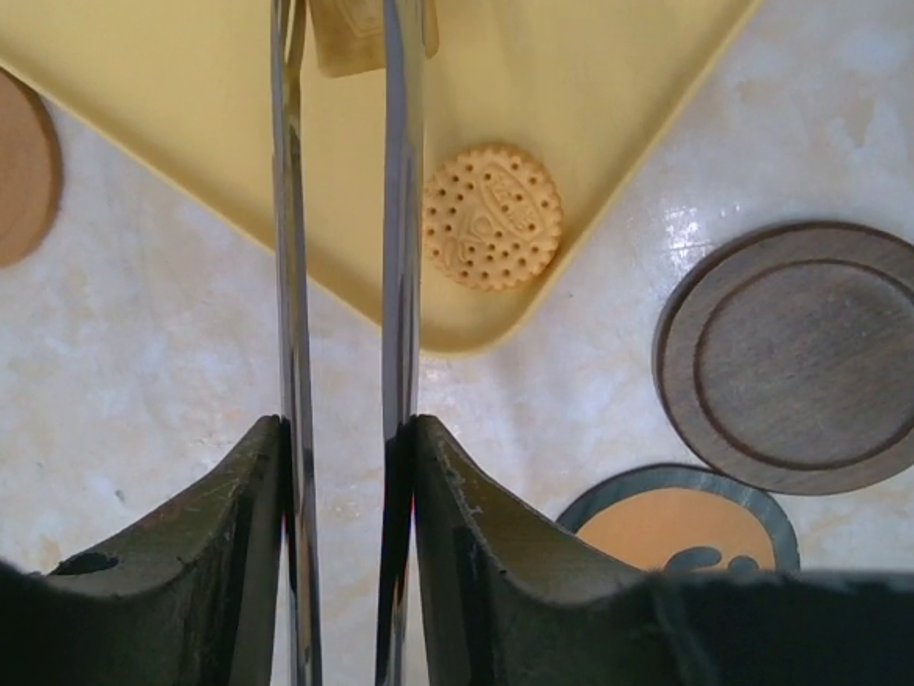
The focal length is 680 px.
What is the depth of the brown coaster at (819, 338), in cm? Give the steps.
Real size ~ 8.8 cm
Opposite edges: (816, 222), (816, 493)
Apparent size = 493 - 222 = 271 px
Distance from the camera = focal length * real size / apparent size = 680 * 8.8 / 271 = 22.1 cm
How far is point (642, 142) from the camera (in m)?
0.216
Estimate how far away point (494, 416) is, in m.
0.253
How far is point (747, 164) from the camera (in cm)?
21.3
